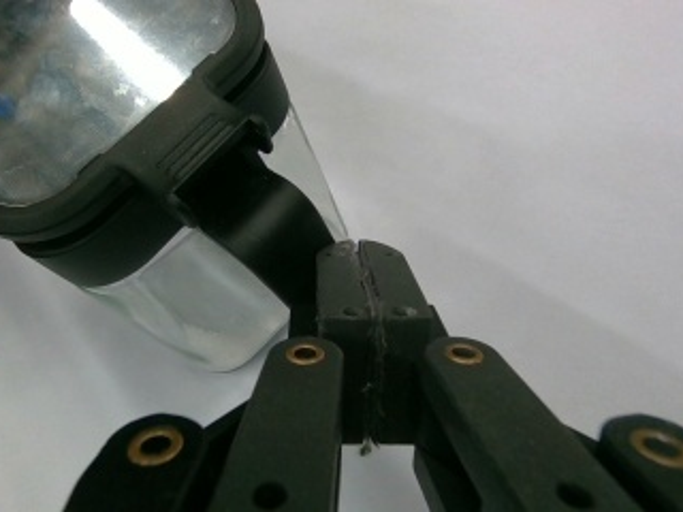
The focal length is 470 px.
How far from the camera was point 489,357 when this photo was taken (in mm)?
71

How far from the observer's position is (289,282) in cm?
8.3

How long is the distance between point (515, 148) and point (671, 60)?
0.219ft

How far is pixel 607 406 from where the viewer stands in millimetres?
123

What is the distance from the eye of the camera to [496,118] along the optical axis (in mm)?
185

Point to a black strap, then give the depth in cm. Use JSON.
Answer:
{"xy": [257, 229], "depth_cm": 7.5}

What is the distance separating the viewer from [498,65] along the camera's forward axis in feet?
0.660

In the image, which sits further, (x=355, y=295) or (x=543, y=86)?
(x=543, y=86)

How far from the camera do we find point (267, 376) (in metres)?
0.065

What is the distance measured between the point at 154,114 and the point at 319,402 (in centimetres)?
6.5

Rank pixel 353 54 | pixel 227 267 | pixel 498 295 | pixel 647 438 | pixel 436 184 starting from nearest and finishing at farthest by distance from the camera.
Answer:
pixel 647 438 < pixel 227 267 < pixel 498 295 < pixel 436 184 < pixel 353 54

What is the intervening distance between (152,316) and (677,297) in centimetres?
14.3

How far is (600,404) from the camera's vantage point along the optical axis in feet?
0.405

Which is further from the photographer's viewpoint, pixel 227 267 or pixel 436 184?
pixel 436 184

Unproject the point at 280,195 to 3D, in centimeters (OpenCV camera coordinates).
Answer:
(-1.0, -1.0, 7.6)

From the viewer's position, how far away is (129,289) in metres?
0.105

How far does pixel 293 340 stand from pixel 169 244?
1.78 inches

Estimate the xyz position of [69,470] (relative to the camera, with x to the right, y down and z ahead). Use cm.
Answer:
(-9.3, 7.3, 15.2)
